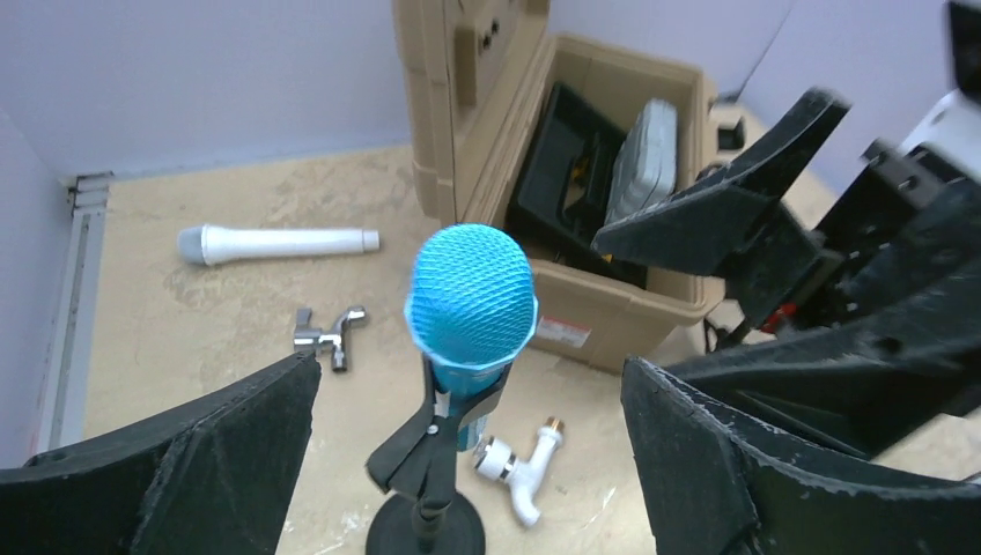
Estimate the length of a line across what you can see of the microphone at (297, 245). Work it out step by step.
Physical size ≈ 23.0 cm
Edges: (177, 245), (378, 245)
Apparent size = 378 - 177 = 201 px
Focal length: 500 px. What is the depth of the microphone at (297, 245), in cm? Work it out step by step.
Distance = focal length * physical size / apparent size = 500 * 23.0 / 201 = 57.2 cm
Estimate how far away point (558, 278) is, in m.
0.451
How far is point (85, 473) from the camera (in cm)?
6.3
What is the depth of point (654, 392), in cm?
11.8
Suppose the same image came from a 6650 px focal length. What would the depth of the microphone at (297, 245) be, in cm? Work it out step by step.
Distance = focal length * physical size / apparent size = 6650 * 23.0 / 201 = 760.9 cm
